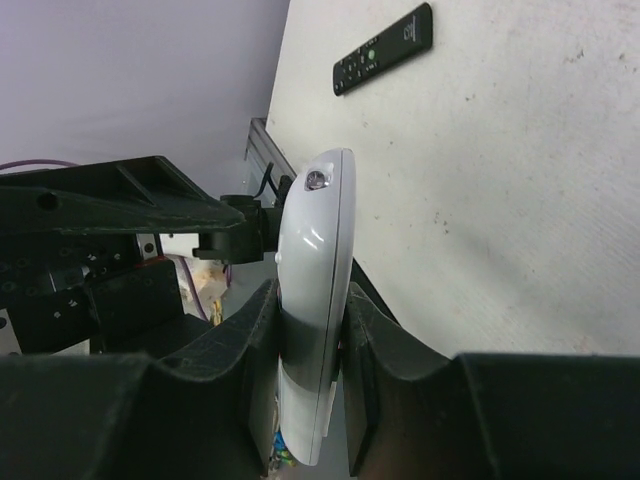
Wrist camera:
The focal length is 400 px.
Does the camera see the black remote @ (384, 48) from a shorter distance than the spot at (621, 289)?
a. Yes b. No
b. No
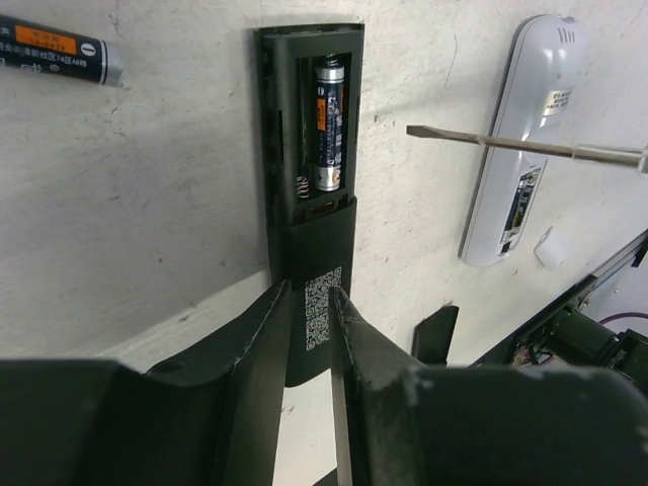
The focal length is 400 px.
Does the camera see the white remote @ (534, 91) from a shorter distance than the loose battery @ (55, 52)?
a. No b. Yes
a. No
